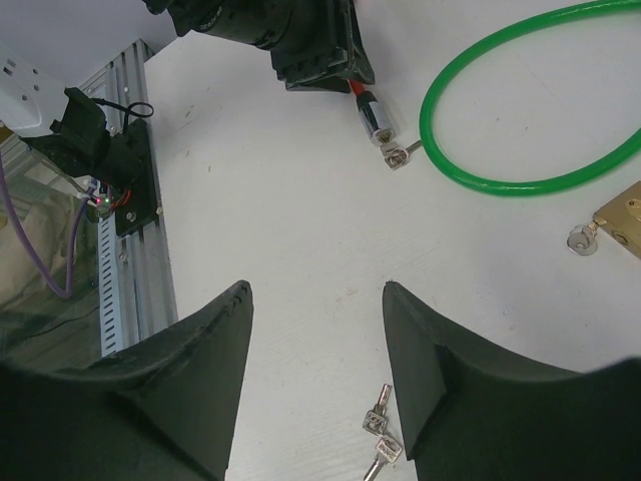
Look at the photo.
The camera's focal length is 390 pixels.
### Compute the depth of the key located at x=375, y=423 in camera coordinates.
About 0.318 m from the camera.

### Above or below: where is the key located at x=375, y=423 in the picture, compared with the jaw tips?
The key located at x=375, y=423 appears below the jaw tips in the picture.

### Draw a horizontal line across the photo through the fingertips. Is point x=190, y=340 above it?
No.

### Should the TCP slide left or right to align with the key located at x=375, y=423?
Right, no doubt.

